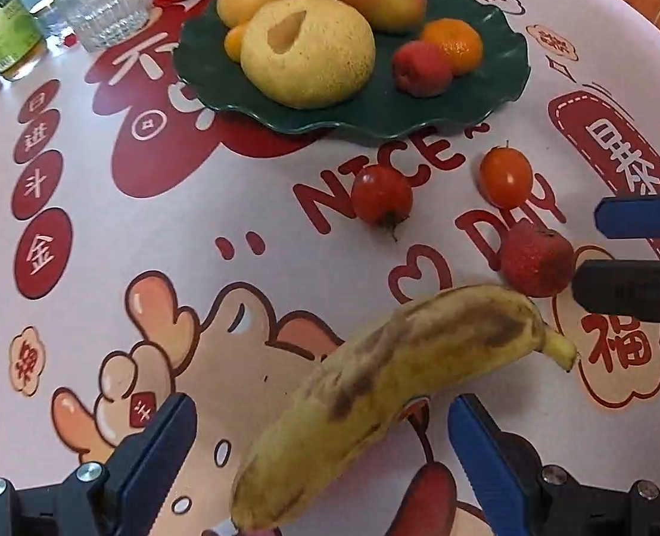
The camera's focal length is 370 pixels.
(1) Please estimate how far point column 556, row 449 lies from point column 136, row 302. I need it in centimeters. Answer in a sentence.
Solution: It comes to 20.6 centimeters.
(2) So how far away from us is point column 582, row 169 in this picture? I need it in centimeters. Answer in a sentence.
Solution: The camera is 18.2 centimeters from point column 582, row 169.
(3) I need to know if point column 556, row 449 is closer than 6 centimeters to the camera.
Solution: No
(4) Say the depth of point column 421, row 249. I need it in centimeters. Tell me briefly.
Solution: 16.2 centimeters or so.
